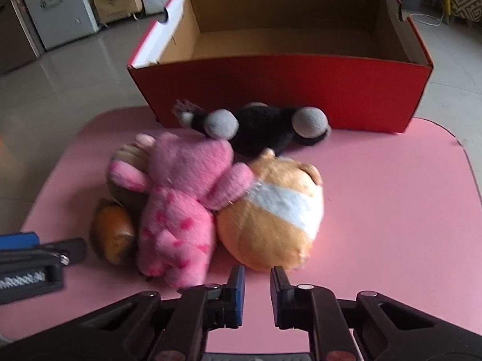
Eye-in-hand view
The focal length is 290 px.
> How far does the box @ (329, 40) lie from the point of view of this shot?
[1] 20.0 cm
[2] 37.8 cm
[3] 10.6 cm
2
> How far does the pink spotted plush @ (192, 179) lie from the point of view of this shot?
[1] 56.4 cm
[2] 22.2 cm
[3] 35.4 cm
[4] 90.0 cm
2
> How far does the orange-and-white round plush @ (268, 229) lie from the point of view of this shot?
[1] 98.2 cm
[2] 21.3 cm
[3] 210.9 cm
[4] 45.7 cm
2
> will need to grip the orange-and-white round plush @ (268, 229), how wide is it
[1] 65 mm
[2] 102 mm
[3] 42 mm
1
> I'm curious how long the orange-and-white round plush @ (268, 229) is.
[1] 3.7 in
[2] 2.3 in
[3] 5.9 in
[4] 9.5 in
1
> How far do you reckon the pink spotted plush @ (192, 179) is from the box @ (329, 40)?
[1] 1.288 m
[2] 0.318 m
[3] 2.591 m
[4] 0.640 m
2
